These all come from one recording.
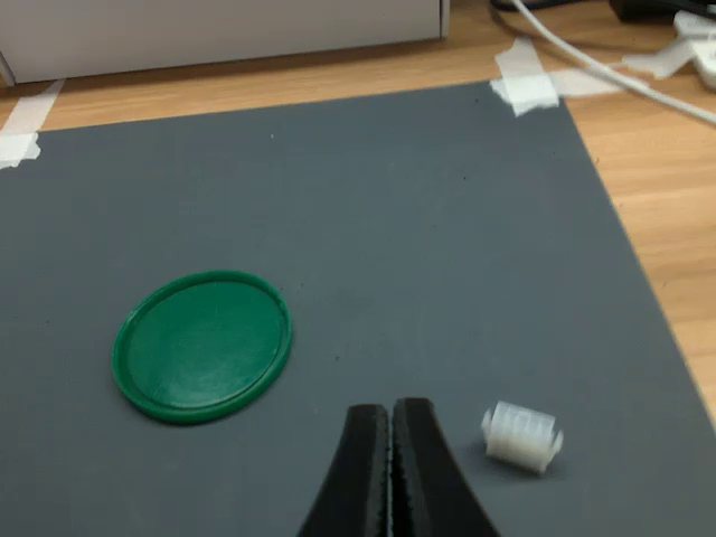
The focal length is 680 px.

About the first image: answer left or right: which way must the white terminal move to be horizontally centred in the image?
left
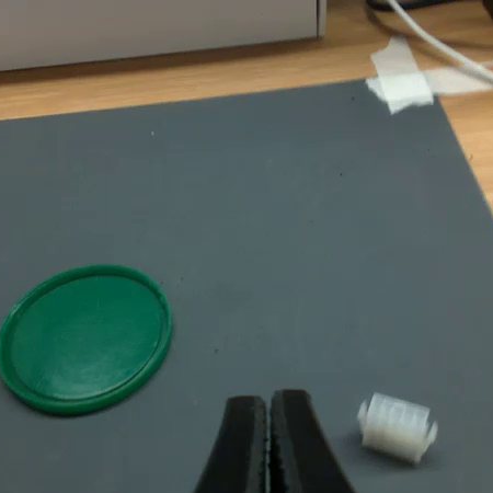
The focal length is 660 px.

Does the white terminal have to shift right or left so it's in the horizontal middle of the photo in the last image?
left
